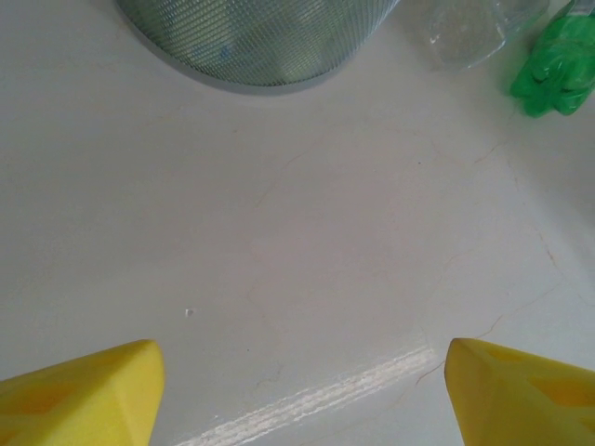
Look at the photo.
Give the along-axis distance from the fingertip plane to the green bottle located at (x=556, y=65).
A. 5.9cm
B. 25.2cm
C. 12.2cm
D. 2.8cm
B. 25.2cm
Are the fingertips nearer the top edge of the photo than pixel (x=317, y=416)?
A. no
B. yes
B. yes
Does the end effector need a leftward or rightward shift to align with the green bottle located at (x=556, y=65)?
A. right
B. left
A. right
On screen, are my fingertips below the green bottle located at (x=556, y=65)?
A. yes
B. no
A. yes
